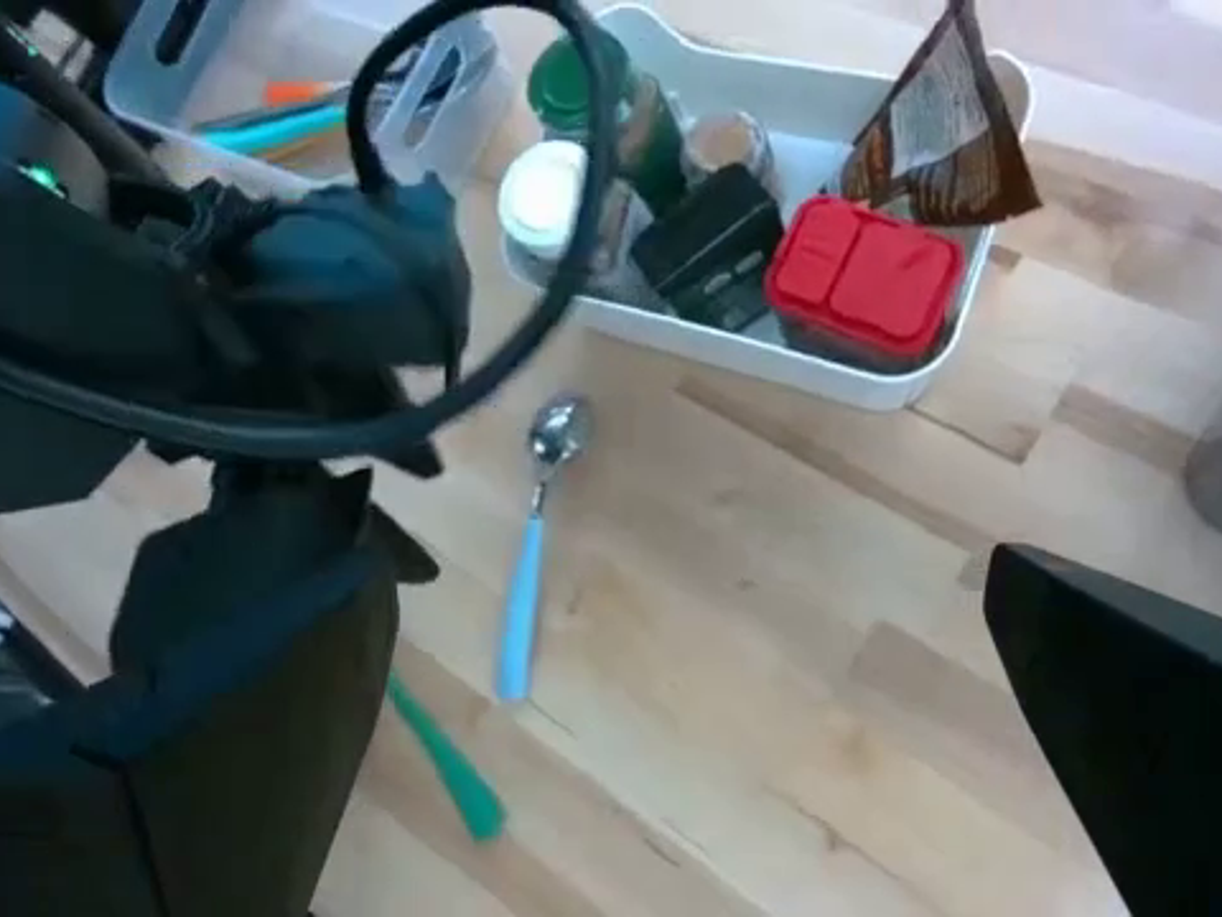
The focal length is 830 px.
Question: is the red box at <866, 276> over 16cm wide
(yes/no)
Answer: No.

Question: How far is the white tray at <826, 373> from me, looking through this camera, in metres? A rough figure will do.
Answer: 0.32

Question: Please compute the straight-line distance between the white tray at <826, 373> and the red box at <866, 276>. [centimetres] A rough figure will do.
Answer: 4

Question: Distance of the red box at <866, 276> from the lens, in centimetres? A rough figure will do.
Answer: 30

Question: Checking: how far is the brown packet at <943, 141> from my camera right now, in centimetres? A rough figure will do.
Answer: 32

